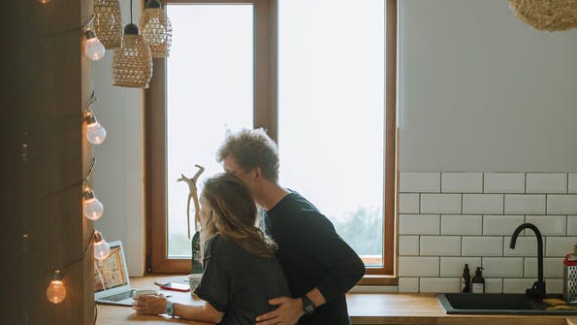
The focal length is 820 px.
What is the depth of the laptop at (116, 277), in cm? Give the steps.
Edges: (115, 241), (113, 305)
True span ≈ 28.9 cm
Apparent span = √((115 − 113)² + (305 − 241)²) = 64 px
Depth = focal length × true span / apparent span = 820 × 28.9 / 64 = 370.3 cm
